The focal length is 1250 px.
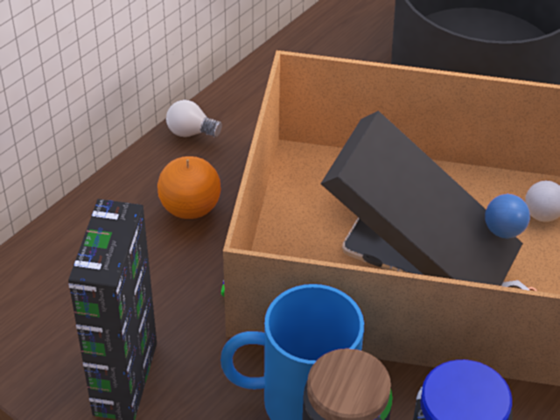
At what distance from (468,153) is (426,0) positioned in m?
0.236

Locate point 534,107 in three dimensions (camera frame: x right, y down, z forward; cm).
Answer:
(24.6, -9.9, 121.3)

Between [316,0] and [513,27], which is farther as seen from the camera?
[316,0]

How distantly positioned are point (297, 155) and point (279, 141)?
0.028 meters

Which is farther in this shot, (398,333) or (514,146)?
(514,146)

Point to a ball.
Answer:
(507,216)

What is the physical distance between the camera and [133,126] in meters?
1.392

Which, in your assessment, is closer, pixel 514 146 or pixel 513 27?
pixel 514 146

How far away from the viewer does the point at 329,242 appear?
121.1cm

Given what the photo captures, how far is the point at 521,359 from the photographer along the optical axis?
1.088 meters

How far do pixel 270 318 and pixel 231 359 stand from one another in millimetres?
51

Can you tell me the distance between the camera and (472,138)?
125.7 centimetres

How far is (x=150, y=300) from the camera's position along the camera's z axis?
1076 millimetres

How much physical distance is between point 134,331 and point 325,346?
175 millimetres

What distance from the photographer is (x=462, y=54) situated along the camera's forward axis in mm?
1262

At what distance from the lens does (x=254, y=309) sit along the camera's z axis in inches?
43.35

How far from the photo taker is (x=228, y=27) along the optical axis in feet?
4.748

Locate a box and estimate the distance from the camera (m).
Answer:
[115, 308], 0.958 m

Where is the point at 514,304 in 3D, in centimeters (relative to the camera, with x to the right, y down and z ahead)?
(19.4, 7.8, 103.5)
